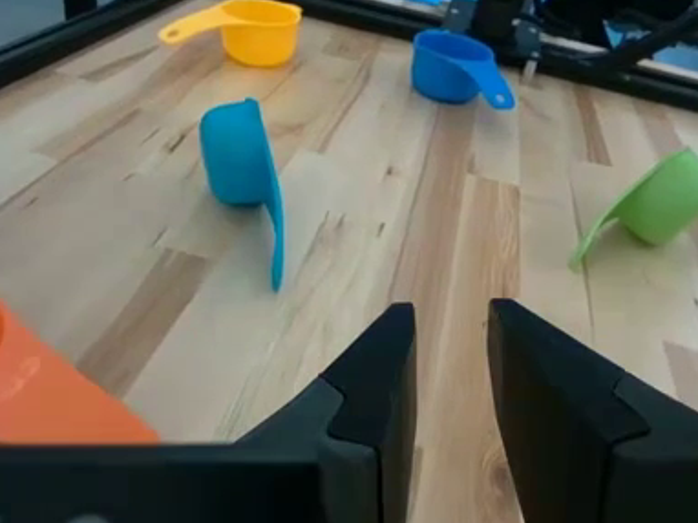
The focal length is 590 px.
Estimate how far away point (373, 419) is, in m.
0.063
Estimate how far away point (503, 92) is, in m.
0.544
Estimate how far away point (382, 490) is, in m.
0.059
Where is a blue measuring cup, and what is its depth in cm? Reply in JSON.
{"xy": [454, 61], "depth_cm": 55.8}
